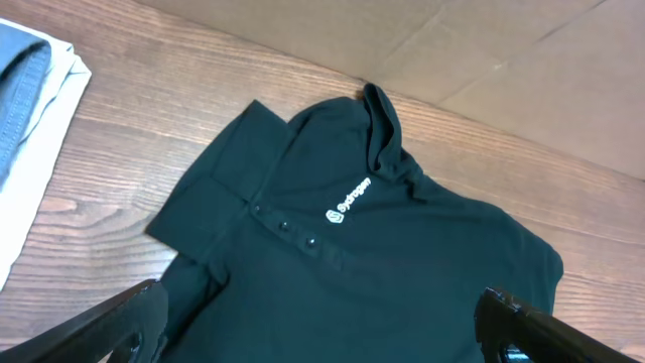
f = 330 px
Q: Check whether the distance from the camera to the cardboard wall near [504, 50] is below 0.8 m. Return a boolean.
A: true
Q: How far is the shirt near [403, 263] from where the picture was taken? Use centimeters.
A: 45.6 cm
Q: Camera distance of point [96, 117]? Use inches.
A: 13.7 in
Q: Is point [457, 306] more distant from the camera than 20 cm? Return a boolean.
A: true
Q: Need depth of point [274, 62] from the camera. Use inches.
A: 18.1 in
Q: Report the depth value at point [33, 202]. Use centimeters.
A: 30.0 cm
